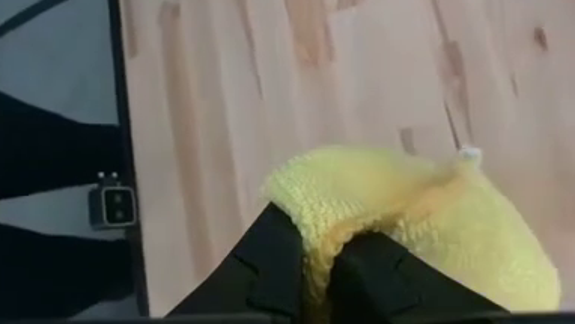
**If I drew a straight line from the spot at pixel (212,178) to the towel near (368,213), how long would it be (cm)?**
The towel near (368,213) lies at a distance from the spot at pixel (212,178) of about 45.1 cm.

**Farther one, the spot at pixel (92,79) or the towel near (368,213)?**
Between the spot at pixel (92,79) and the towel near (368,213), the greater distance from the camera belongs to the spot at pixel (92,79).

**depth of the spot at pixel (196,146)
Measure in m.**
The camera sees the spot at pixel (196,146) at a depth of 0.547 m.

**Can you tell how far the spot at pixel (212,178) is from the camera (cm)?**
The z-distance from the camera to the spot at pixel (212,178) is 53.4 cm.

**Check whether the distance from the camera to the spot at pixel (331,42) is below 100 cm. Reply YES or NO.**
YES

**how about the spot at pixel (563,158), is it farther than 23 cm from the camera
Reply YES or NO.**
YES

